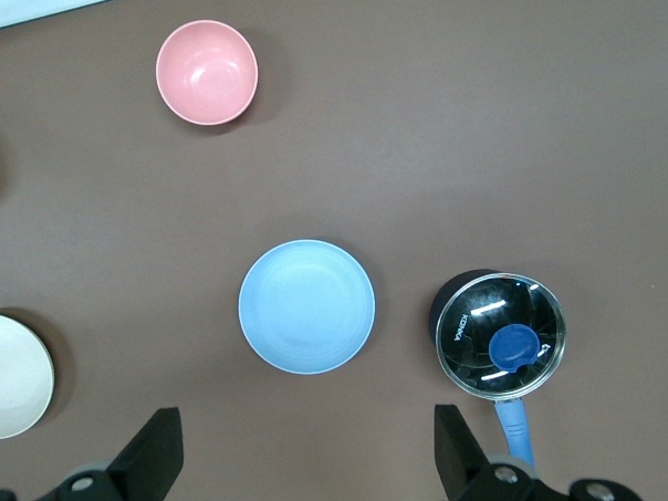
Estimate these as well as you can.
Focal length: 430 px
The real-world distance between pixel (594, 32) and pixel (235, 249) is approximately 60 cm.
Going straight from pixel (232, 427) to pixel (334, 82) covers 54 cm.
Pixel (334, 82) is at a depth of 62 cm.
From the lens, pixel (590, 159) is about 62 cm away.
The range from the camera to pixel (235, 249) is 64 cm.
Pixel (451, 118) has a depth from the camera of 62 cm.
